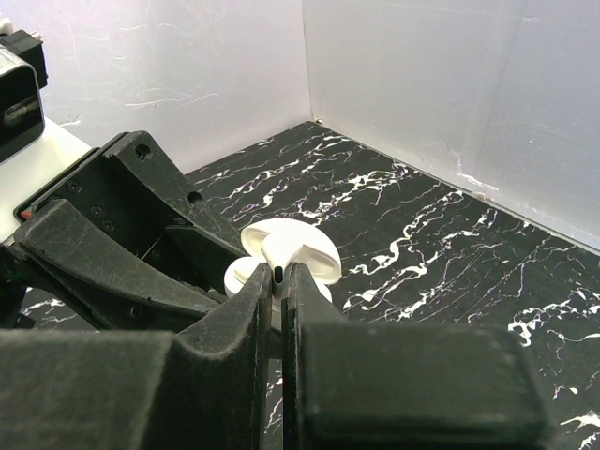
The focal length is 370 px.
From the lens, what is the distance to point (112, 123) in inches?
23.50

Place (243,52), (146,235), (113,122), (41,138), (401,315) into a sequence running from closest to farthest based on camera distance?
(41,138)
(146,235)
(401,315)
(113,122)
(243,52)

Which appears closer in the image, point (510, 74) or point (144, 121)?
point (510, 74)

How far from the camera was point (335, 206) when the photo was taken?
1.875 ft

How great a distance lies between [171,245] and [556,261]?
1.522 ft

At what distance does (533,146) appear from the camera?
494mm

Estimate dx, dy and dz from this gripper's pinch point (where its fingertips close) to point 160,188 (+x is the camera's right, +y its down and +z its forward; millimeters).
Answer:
(-58, -36, 25)

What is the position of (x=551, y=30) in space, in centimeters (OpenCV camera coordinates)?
(29.1, -23.0, 42.3)

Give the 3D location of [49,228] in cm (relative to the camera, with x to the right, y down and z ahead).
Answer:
(-9.6, 0.0, 13.9)

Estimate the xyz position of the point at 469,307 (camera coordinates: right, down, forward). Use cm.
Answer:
(19.0, 8.9, 41.3)

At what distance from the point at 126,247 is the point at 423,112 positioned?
55.6 centimetres

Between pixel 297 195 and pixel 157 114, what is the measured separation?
0.928 feet

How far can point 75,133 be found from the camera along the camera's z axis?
0.57 m

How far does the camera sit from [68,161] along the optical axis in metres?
0.17

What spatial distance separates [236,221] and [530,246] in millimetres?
408

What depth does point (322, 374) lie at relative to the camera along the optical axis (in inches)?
1.50

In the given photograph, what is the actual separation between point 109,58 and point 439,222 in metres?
0.55

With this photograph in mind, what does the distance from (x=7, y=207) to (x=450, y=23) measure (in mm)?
561

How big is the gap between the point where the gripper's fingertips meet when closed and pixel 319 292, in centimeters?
4.5

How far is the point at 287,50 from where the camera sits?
2.403 ft

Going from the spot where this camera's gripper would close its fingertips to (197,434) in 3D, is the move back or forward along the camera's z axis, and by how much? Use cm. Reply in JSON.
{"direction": "back", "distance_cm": 10.3}

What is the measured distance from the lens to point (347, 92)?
2.377ft

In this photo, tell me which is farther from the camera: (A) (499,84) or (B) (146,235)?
(A) (499,84)

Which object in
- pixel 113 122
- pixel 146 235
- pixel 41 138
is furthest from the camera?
pixel 113 122

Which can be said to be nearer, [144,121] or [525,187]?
[525,187]

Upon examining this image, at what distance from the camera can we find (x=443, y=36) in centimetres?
52.5

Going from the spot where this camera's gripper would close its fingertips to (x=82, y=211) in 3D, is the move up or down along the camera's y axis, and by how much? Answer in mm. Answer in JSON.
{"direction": "up", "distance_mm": 24}
